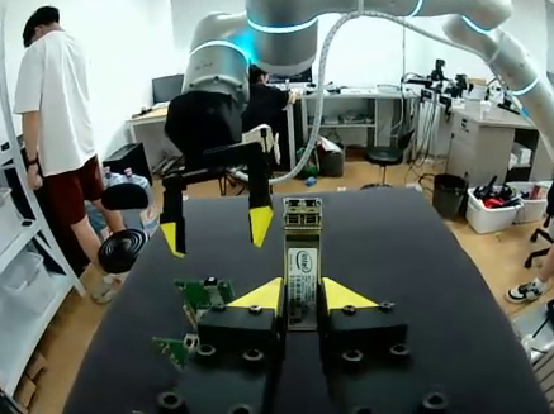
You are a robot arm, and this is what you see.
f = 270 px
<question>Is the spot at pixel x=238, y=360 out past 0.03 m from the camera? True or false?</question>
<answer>true</answer>
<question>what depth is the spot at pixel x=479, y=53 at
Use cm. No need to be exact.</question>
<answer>Close to 35 cm.</answer>
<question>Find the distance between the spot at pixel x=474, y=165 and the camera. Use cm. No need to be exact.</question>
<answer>151 cm, roughly.</answer>
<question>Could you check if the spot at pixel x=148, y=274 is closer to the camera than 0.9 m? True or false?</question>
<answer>true</answer>
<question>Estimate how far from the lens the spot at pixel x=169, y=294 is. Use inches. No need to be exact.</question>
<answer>About 17 in from the camera.</answer>
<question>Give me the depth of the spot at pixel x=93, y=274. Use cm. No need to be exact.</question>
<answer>155 cm, roughly.</answer>
